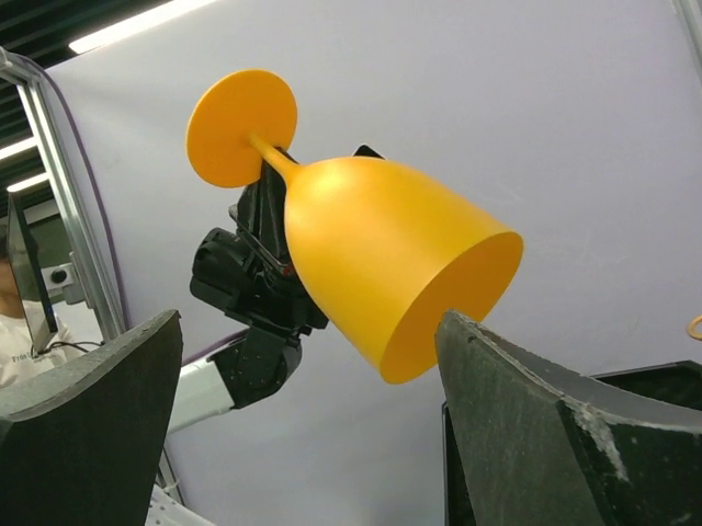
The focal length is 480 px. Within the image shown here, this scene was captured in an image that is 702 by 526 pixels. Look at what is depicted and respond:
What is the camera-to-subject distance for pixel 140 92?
0.766m

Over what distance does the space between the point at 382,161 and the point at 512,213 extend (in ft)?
1.958

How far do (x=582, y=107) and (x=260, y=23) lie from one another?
52.7 centimetres

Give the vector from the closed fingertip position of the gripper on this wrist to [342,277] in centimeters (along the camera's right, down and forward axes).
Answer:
(1.0, -1.1, 4.1)

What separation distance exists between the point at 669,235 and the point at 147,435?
85.2 centimetres

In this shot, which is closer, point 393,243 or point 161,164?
point 393,243

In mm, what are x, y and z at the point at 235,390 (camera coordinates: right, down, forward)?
(-108, 119, 435)

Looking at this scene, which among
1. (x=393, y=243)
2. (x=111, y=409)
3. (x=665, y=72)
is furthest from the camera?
(x=665, y=72)

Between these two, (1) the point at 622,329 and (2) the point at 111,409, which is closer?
(2) the point at 111,409

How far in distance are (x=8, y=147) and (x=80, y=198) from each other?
3.194m

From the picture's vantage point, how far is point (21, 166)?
354.4 cm

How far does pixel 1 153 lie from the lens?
318.1 centimetres

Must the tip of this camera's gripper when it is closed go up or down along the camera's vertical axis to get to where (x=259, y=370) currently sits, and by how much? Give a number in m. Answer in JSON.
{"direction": "down", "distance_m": 0.082}

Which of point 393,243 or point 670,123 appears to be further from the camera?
point 670,123

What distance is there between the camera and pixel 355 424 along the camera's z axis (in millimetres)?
785

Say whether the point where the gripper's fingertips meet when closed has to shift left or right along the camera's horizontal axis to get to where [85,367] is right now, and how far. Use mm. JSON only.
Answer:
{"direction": "left", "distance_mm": 41}

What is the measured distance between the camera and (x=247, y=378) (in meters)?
0.433

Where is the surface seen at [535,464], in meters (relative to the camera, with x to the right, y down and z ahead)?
(0.033, 0.036, 0.086)

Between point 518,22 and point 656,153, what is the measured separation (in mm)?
294

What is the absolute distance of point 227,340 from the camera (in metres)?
0.461

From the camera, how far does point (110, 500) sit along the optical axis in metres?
0.092

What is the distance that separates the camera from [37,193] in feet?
12.402

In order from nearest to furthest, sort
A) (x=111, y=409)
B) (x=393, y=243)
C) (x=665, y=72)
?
(x=111, y=409) → (x=393, y=243) → (x=665, y=72)

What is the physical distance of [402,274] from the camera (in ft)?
0.571

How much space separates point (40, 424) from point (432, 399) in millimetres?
762

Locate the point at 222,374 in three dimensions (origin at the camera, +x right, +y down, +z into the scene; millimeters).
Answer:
(-121, 104, 434)

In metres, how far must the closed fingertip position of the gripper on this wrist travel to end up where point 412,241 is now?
0.053
